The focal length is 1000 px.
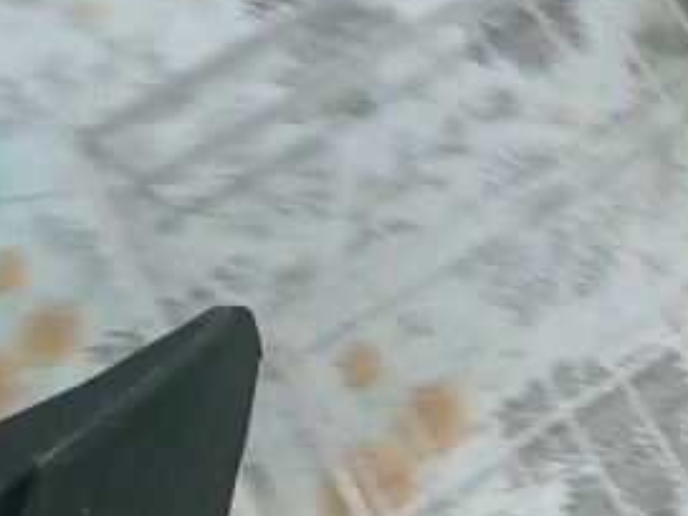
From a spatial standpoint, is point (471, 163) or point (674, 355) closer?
point (674, 355)

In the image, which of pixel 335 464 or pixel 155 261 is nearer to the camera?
pixel 335 464

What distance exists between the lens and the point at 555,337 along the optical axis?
0.432 metres

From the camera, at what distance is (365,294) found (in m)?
0.452

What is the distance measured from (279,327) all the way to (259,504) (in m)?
0.076

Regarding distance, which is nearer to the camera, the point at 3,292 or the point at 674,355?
the point at 674,355

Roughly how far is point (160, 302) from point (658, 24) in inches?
10.52

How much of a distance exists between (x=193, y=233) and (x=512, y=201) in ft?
0.485

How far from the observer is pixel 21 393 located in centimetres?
47.0

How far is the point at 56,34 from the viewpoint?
512mm

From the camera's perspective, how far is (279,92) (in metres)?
0.484

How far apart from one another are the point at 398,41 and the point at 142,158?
133mm

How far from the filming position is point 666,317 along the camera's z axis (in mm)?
425

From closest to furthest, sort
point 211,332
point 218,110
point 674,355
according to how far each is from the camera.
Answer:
point 211,332
point 674,355
point 218,110

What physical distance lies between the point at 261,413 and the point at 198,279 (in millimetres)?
69

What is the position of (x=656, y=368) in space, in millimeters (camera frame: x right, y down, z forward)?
(136, 48, 421)

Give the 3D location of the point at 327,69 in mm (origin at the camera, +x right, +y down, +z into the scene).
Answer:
(-7, -91, 482)

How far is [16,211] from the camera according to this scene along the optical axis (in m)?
0.492

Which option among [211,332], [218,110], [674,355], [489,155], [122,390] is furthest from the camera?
[218,110]

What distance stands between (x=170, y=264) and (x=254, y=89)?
0.092 metres

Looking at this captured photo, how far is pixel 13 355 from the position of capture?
1.560 feet

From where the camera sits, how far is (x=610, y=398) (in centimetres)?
42.1

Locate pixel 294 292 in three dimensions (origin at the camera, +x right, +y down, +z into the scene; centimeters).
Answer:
(-2.1, 1.5, 45.9)
